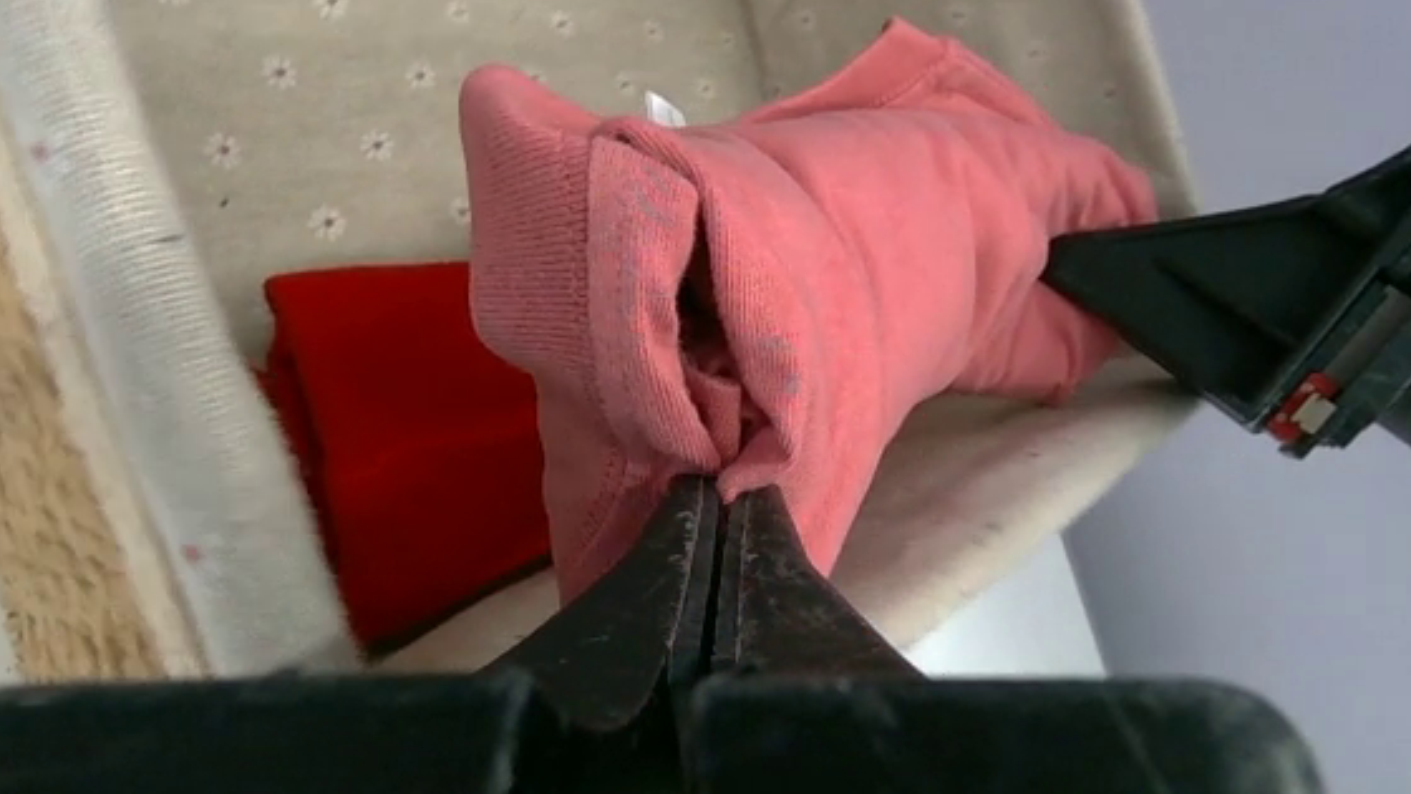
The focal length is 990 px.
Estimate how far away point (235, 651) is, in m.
0.117
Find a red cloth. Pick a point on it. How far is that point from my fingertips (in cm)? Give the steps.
Where the fingertips would meet: pixel (729, 494), depth ≈ 14.9 cm
Red cloth: pixel (411, 429), depth ≈ 27.0 cm
Forward = object depth - fingertip depth = 27.0 - 14.9 = 12.1 cm
Right of the fingertips ≈ -9.2 cm
Down from the fingertips ≈ -0.5 cm
Straight-line distance = √(forward² + right² + down²) = √(12.1² + (-9.2)² + (-0.5)²) = 15.2 cm
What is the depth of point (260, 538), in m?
0.120
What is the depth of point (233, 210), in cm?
27.3
